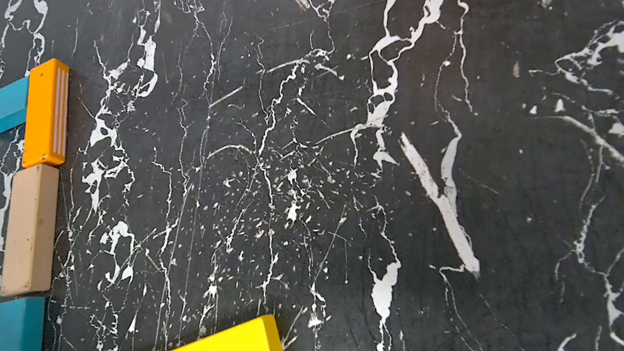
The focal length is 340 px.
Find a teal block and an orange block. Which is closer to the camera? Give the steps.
Teal block: pixel (17, 330), depth ≈ 23.2 cm
Orange block: pixel (51, 76), depth ≈ 28.7 cm
Comparison: 23.2 < 28.7
Closer: teal block
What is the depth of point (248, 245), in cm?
21.4
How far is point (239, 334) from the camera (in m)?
0.185
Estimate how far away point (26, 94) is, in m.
0.292
